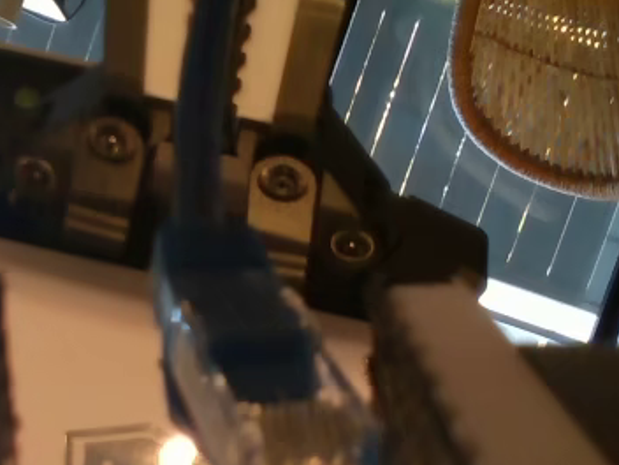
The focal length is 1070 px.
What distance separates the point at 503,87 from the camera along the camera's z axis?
237.6cm

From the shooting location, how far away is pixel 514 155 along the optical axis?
7.919 feet

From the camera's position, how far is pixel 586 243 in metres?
2.592

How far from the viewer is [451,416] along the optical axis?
8.6cm

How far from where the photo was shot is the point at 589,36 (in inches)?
90.01

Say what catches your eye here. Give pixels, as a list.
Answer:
- clear plug [264,397]

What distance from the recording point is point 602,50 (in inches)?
89.72
